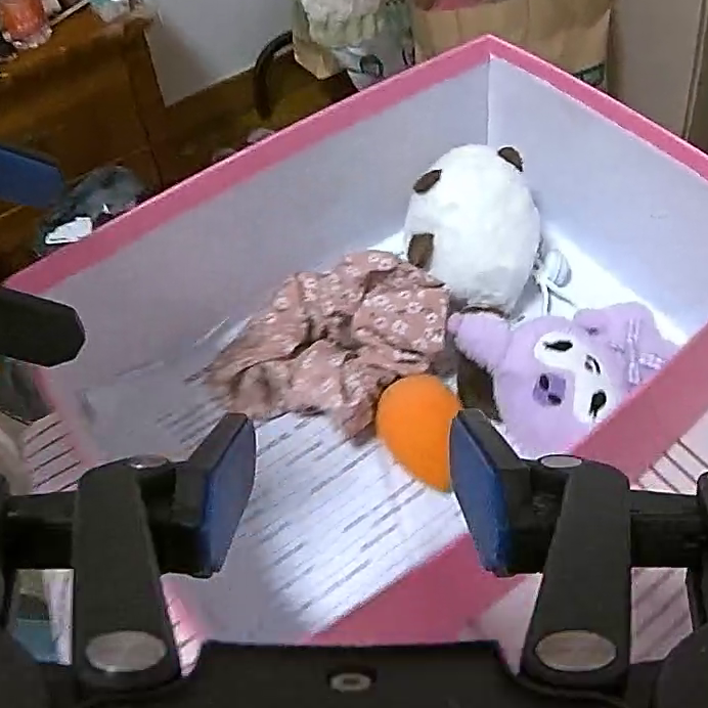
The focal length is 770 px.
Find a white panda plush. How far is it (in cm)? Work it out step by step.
Pixel: (479, 215)
Edges: (406, 216), (541, 235)
Span in pixels = √((541 − 406)² + (235 − 216)²) = 136 px
True span ≈ 7.0 cm
Depth = focal length × true span ÷ span in pixels = 770 × 7.0 ÷ 136 = 39.6 cm
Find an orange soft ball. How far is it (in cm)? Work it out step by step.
Pixel: (417, 422)
Edges: (410, 475), (422, 374)
Span in pixels = √((422 − 410)² + (475 − 374)²) = 102 px
True span ≈ 4.7 cm
Depth = focal length × true span ÷ span in pixels = 770 × 4.7 ÷ 102 = 35.5 cm
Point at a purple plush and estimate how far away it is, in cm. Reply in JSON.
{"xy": [566, 370], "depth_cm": 33.3}
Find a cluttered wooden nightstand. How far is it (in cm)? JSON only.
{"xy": [54, 82], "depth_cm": 104.6}
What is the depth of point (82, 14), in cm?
108.5
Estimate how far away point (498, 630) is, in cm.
29.2
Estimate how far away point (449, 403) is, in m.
0.34
